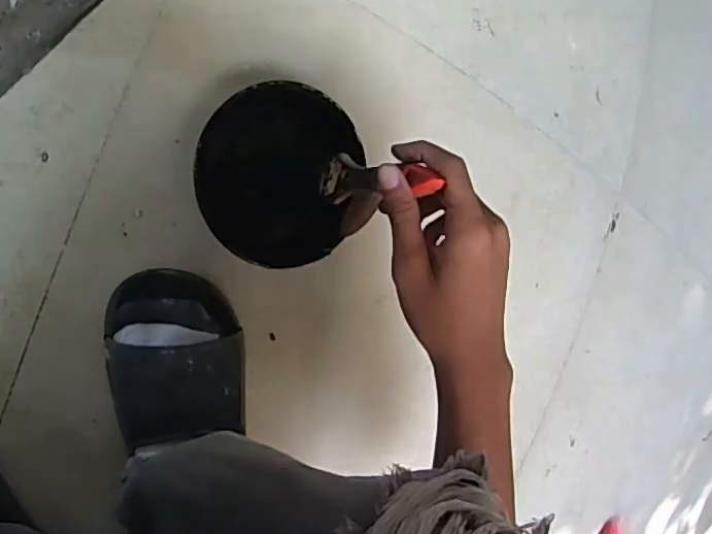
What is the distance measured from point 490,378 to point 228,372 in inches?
8.53

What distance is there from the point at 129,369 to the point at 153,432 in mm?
53

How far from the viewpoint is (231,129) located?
0.466 meters

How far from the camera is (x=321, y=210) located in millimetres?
507

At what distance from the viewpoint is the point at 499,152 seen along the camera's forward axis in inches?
26.12

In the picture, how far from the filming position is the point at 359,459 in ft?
2.058

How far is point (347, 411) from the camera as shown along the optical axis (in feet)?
2.025

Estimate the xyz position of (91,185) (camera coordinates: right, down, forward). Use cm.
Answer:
(-20.5, -6.5, 46.3)

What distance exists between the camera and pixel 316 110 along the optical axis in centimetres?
49.6

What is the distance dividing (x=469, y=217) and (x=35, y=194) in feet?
1.052

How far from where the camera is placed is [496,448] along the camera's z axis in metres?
0.396

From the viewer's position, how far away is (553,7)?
69.8 centimetres

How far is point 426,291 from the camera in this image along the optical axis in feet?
1.214

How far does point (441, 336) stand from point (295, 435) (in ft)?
0.885

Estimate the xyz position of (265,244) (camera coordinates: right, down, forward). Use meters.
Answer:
(-0.070, -0.018, 0.489)

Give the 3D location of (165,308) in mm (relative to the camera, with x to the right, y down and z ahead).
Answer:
(-144, 32, 465)
